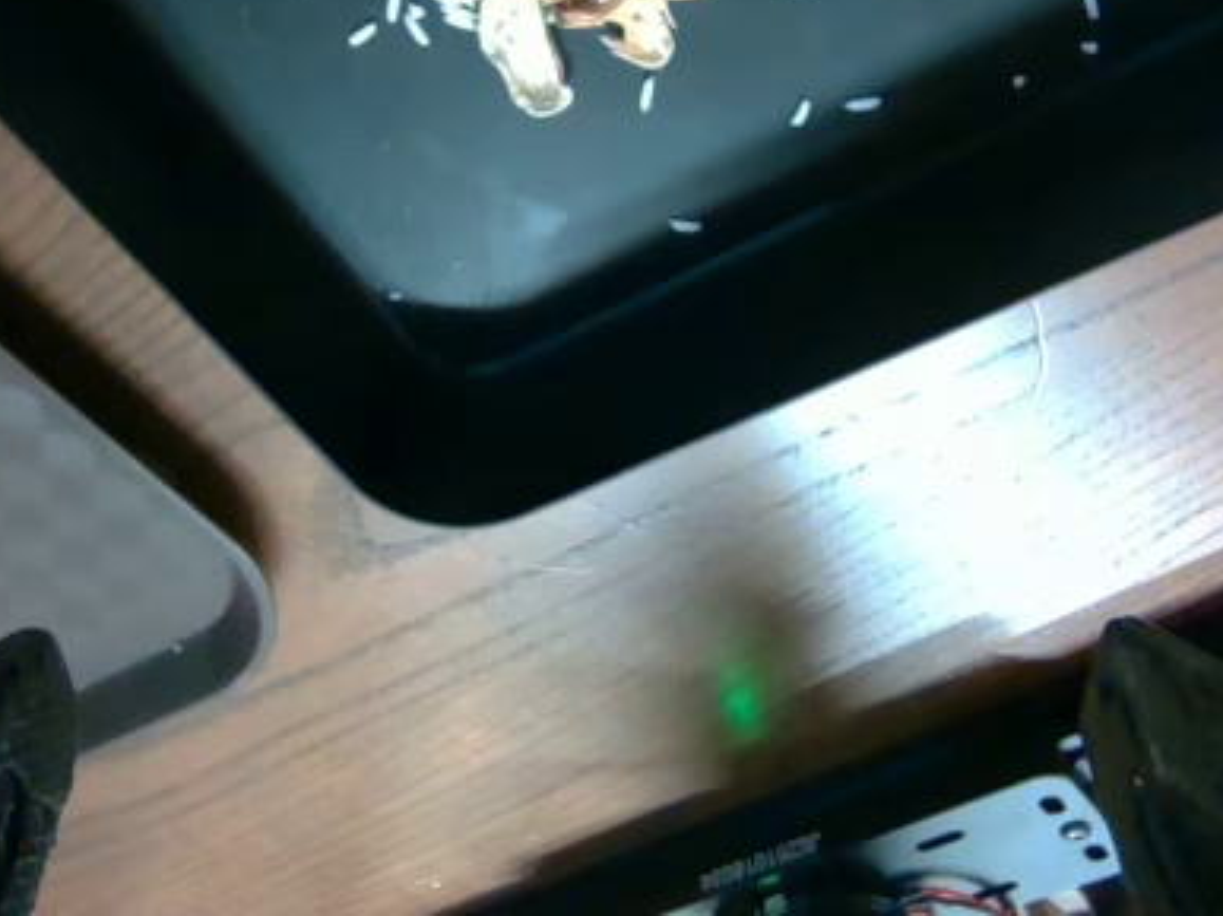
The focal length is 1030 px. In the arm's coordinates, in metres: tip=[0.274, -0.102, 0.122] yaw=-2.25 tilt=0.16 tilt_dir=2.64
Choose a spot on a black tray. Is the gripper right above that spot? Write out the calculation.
Black tray: pixel (410, 239)
Where the gripper would land: (542, 150)
Offset right in the picture ≈ -0.028 m
Offset up in the picture ≈ -0.021 m
Picture right, in the arm's axes = (cos(yaw), sin(yaw)) = (cos(-2.25), sin(-2.25)) = (-0.628, -0.778)
Picture up, in the arm's axes = (-sin(yaw), cos(yaw)) = (0.778, -0.628)
Move = offset right × picture right + offset up × picture up = -0.028 × (-0.628, -0.778) + (-0.021) × (0.778, -0.628) = (0.001, 0.035) m
New position = tip + move = (0.274, -0.102) + (0.001, 0.035) = (0.275, -0.067) m
Distance to move = √(0.001² + 0.035²) = 0.035 m
Lined up (within 0.02 m)? 0.035 ≥ 0.02, so no
